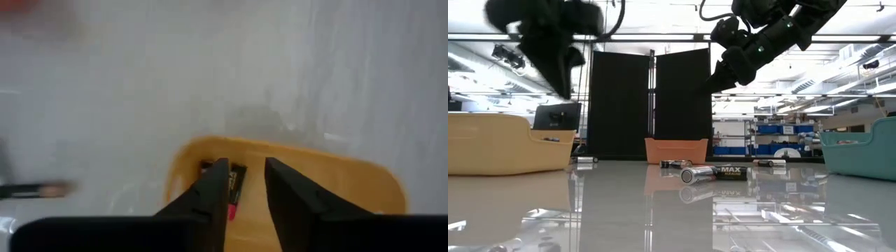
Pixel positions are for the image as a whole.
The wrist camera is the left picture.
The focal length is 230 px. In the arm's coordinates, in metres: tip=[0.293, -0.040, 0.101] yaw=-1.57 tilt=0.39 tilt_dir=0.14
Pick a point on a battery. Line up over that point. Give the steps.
Battery: at (235, 190)
Where the gripper would land: (243, 152)
Offset right in the picture: about -0.007 m
Offset up in the picture: about -0.035 m
Picture right, in the arm's axes = (cos(yaw), sin(yaw)) = (cos(-1.57), sin(-1.57)) = (0.001, -1.000)
Picture up, in the arm's axes = (-sin(yaw), cos(yaw)) = (1.000, 0.001)
Move = offset right * picture right + offset up * picture up = -0.007 * (0.001, -1.000) + (-0.035) * (1.000, 0.001) = (-0.035, 0.007) m
Target = tip + move = (0.293, -0.040) + (-0.035, 0.007) = (0.258, -0.033) m
Length of the move = sqrt((-0.035)^2 + 0.007^2) = 0.036 m
Already lined up (within 0.02 m)? 0.036 >= 0.02, so no
